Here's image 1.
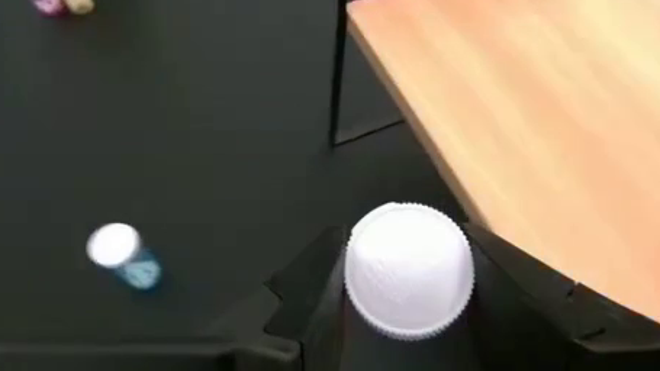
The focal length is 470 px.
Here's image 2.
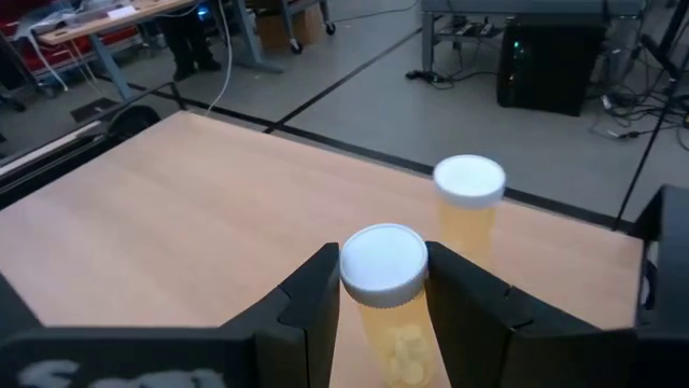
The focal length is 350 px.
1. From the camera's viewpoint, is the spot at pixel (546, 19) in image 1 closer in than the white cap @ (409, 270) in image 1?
no
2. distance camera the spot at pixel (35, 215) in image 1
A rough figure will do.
It's about 0.36 meters away.
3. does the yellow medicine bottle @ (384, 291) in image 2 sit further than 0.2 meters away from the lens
no
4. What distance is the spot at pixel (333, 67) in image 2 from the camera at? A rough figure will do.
It's roughly 3.07 meters from the lens.
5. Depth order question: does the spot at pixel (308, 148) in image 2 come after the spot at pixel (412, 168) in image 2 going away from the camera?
no
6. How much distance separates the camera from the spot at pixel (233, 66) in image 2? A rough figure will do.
Depth: 3.44 meters.
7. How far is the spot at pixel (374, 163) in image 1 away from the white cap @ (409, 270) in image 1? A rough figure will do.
I get 0.30 meters.
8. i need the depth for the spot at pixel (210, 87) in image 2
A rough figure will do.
Roughly 3.11 meters.
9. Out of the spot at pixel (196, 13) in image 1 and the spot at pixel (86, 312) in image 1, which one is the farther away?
That would be the spot at pixel (196, 13) in image 1.
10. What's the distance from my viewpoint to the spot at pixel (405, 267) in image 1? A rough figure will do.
I'd estimate 0.09 meters.
